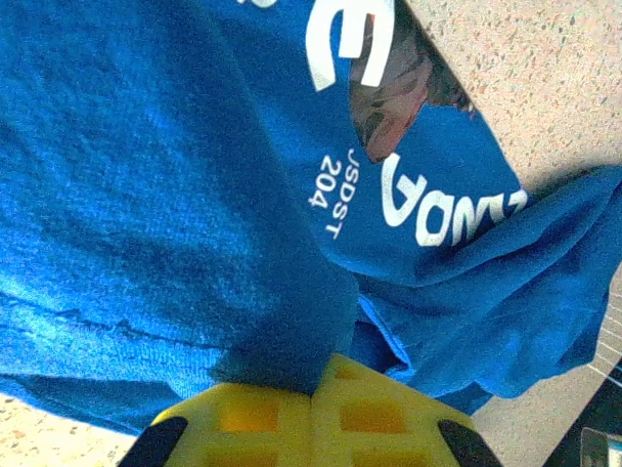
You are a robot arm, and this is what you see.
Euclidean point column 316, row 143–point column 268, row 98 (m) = 0.022
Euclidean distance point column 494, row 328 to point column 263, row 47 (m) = 0.175
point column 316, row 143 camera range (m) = 0.130
